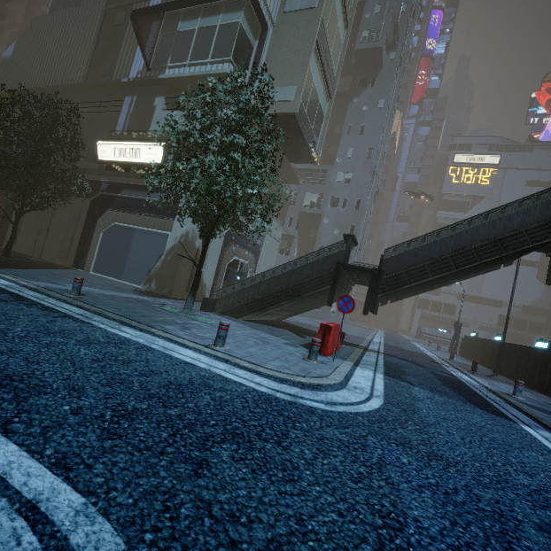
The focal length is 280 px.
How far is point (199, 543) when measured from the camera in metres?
1.57

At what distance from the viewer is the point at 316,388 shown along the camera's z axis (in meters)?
5.18

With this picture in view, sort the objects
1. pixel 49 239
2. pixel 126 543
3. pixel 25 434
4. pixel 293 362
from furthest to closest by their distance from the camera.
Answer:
pixel 49 239 > pixel 293 362 > pixel 25 434 > pixel 126 543

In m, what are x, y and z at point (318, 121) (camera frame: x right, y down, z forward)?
(3.22, -11.54, 21.46)

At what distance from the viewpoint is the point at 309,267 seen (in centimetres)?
1142

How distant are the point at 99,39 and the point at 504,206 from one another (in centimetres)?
2615

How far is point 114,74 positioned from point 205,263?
1405 cm

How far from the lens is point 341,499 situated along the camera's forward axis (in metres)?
2.25

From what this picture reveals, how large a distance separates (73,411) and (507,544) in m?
3.75

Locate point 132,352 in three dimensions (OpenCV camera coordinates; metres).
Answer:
(-2.32, 1.24, 4.56)

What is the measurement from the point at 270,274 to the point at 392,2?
37506mm

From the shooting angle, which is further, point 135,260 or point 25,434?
point 135,260

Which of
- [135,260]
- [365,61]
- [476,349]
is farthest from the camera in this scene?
[365,61]

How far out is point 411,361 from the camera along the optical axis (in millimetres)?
12553

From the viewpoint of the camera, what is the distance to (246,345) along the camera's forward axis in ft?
23.0

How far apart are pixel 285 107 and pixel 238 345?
15515 millimetres

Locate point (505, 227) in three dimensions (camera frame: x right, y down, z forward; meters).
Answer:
(7.47, -1.56, 9.31)

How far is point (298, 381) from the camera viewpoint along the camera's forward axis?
519cm

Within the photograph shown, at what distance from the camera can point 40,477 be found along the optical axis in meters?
1.74

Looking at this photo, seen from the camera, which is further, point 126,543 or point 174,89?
point 174,89

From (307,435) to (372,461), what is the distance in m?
0.71

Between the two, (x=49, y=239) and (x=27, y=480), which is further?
(x=49, y=239)

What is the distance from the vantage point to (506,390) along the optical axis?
11.0m
